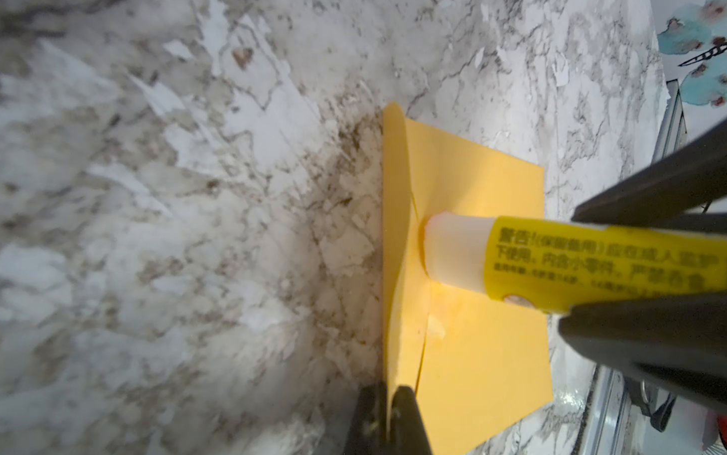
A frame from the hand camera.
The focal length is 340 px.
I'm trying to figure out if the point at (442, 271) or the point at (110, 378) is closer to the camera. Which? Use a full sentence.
Comparing the point at (442, 271) with the point at (110, 378), the nearer to the camera is the point at (110, 378).

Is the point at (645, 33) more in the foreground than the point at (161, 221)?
No

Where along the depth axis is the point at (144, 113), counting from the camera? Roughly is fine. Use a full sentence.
The range from the camera to the point at (144, 113) is 0.07 meters.

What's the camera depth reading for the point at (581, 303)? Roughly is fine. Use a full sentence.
Measured from the camera, the point at (581, 303) is 0.07 meters away.

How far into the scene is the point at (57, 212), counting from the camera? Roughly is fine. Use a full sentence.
The estimated depth of the point at (57, 212) from the camera is 0.06 meters.

